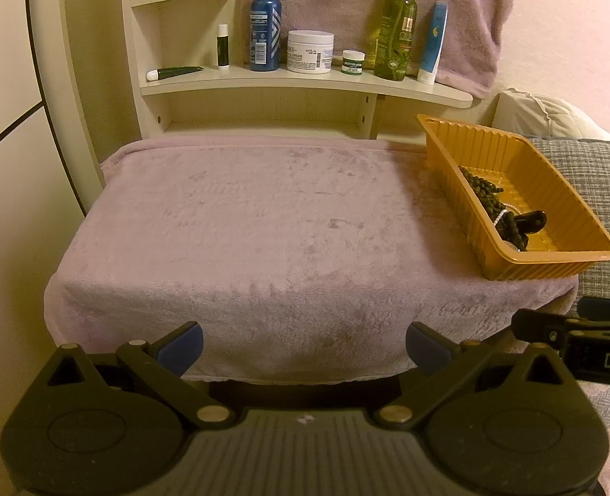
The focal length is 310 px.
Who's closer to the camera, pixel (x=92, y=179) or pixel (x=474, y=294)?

pixel (x=474, y=294)

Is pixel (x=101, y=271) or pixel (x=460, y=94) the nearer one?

pixel (x=101, y=271)

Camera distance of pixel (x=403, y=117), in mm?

466 millimetres

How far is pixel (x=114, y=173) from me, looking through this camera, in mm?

356 millimetres

